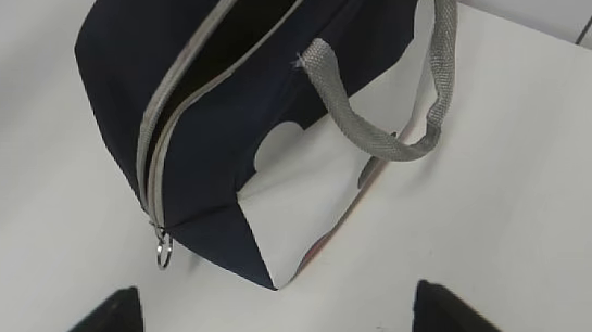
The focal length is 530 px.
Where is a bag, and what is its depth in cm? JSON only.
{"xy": [212, 74], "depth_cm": 24.7}
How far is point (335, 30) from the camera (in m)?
0.24
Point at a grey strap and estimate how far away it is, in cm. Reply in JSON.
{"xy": [318, 60], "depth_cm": 23.8}
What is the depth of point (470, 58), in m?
0.50
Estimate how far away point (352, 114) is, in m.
0.29
